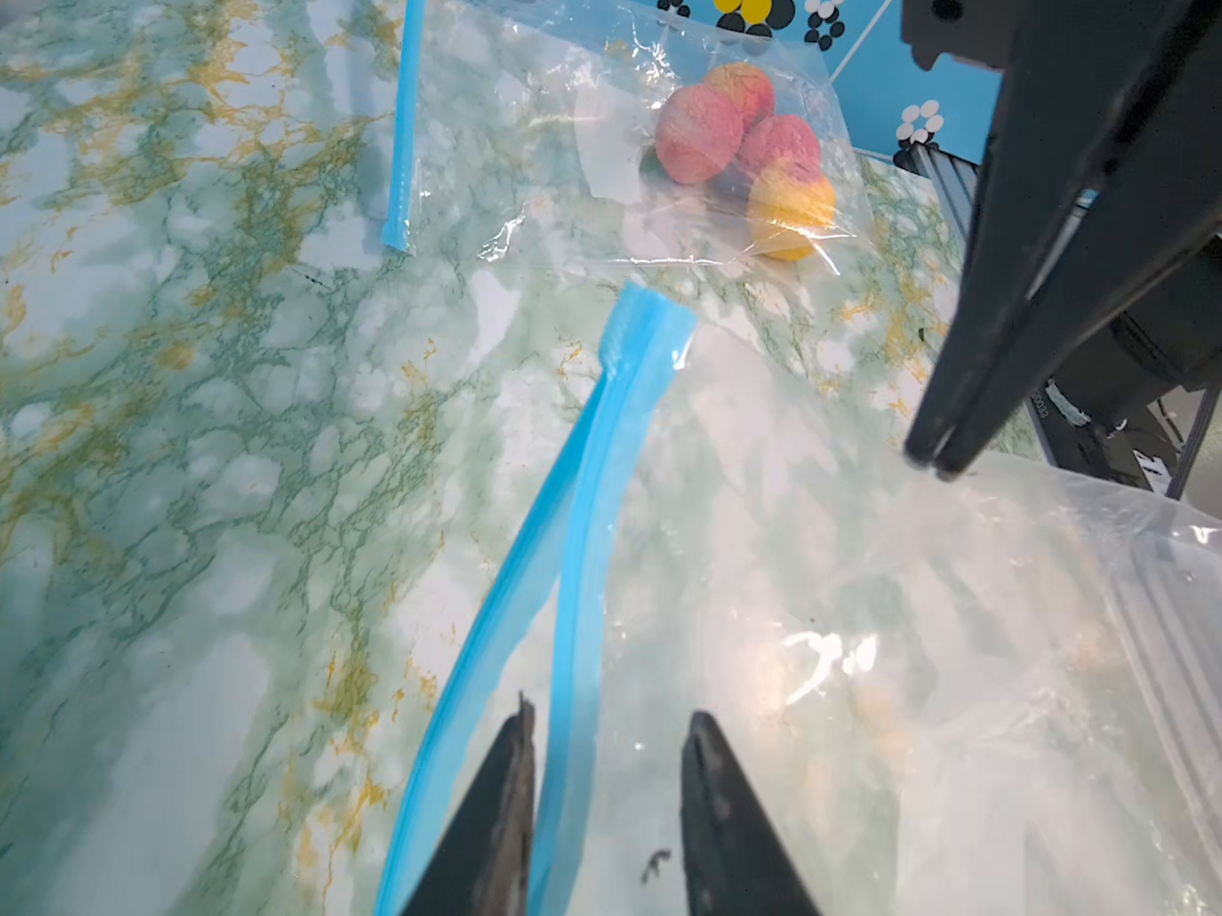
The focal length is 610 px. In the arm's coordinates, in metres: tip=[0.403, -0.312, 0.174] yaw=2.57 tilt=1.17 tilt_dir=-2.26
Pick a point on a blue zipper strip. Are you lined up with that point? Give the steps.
Blue zipper strip: at (395, 235)
Going straight down, the gripper lands at: (592, 749)
Error right in the picture ≈ -0.082 m
Error up in the picture ≈ 0.274 m
Picture right, in the arm's axes = (cos(yaw), sin(yaw)) = (cos(2.57), sin(2.57)) = (-0.841, 0.541)
Picture up, in the arm's axes = (-sin(yaw), cos(yaw)) = (-0.541, -0.841)
Move = error right × picture right + error up × picture up = -0.082 × (-0.841, 0.541) + 0.274 × (-0.541, -0.841) = (-0.079, -0.275) m
Target = tip + move = (0.403, -0.312) + (-0.079, -0.275) = (0.324, -0.587) m
Distance to move = √((-0.079)² + (-0.275)²) = 0.286 m
Lined up (within 0.02 m)? 0.286 ≥ 0.02, so no
